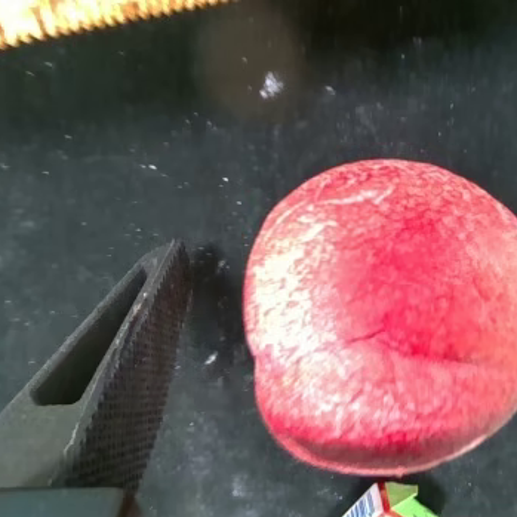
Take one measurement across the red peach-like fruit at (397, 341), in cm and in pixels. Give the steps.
Real size ≈ 5.9 cm
Edges: (397, 160), (397, 476)
Size in the image = 476 − 160 = 316 px
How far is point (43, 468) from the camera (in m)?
0.065
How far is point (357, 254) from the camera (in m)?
0.080
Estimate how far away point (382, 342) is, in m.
0.077
